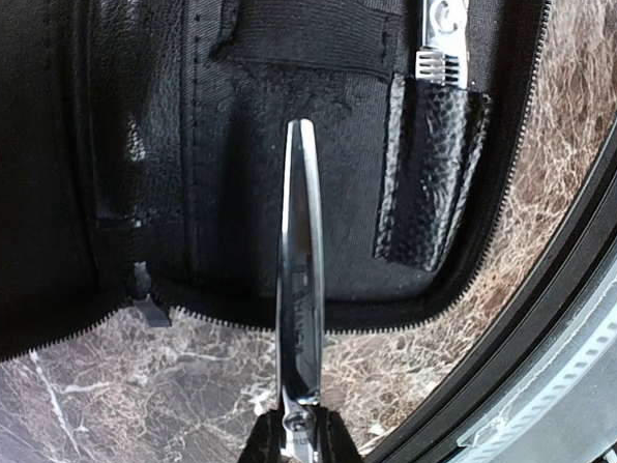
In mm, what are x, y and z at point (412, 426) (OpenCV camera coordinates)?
(61, 111, 177)

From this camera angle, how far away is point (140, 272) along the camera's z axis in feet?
0.311

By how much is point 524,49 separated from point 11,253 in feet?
0.491

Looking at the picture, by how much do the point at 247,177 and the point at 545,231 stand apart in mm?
113

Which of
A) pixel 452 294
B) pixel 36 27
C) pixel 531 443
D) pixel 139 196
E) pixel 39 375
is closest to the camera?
pixel 36 27

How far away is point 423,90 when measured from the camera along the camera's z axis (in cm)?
7.9

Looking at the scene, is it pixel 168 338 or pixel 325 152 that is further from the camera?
pixel 168 338

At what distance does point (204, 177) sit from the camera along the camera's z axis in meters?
0.088

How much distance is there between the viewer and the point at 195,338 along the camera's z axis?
0.125 meters

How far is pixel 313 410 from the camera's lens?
80mm

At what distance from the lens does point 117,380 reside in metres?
0.136

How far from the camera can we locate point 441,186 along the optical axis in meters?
0.090

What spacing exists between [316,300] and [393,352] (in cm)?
8.7

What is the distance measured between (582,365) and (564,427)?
100mm

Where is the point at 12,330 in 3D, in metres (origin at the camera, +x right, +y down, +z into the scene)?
(-0.091, 0.031, 0.080)

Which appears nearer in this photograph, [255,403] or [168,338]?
[168,338]

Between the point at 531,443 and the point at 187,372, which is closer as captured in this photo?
the point at 187,372

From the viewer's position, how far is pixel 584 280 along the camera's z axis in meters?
0.137

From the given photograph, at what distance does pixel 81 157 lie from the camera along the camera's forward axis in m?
0.077

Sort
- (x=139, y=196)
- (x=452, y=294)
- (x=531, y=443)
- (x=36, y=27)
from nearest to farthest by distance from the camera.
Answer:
1. (x=36, y=27)
2. (x=139, y=196)
3. (x=452, y=294)
4. (x=531, y=443)

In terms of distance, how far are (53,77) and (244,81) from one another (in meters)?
0.048

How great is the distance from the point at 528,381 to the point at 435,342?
0.088m

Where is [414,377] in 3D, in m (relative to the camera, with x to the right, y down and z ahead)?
(0.050, 0.068, 0.152)
